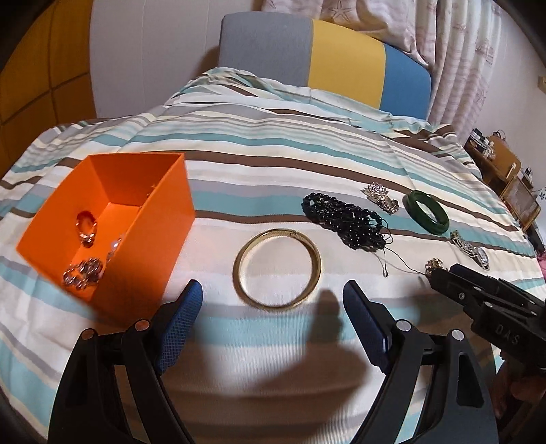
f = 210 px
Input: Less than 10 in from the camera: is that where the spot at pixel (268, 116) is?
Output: no
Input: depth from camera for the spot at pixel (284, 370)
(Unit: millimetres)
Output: I'd estimate 95 mm.
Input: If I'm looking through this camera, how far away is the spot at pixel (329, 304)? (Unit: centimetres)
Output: Somewhere near 12.3 cm.
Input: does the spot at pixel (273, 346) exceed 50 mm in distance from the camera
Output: yes
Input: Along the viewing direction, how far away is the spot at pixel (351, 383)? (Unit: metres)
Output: I'd estimate 0.089 m.
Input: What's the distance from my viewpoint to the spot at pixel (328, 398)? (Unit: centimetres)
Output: Looks like 8.4 cm.
